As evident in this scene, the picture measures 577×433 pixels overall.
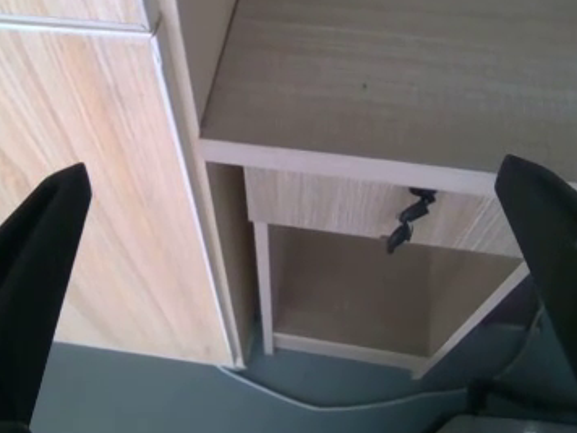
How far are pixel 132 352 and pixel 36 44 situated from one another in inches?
28.88

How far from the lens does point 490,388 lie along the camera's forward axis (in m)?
1.024

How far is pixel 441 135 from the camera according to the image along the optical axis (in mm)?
403

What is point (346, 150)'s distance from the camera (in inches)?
15.48

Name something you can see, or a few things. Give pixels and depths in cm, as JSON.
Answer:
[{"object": "counter", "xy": [436, 46], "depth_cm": 44.9}]

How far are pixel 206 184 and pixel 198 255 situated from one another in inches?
4.73

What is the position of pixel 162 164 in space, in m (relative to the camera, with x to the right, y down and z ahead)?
(-0.097, -0.039, 0.404)

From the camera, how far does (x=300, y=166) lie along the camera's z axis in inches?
15.92

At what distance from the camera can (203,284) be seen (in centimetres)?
61.9

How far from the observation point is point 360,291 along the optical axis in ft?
3.229

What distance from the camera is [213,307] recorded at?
0.684 meters

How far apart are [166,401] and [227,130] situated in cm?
73.9

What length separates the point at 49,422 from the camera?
3.153 feet

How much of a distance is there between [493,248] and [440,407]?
0.590 meters

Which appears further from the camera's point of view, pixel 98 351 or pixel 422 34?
pixel 98 351

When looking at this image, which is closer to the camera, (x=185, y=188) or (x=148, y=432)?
(x=185, y=188)

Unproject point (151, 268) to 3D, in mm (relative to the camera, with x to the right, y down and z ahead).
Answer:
(-154, 59, 587)

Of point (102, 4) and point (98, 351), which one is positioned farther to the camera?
point (98, 351)
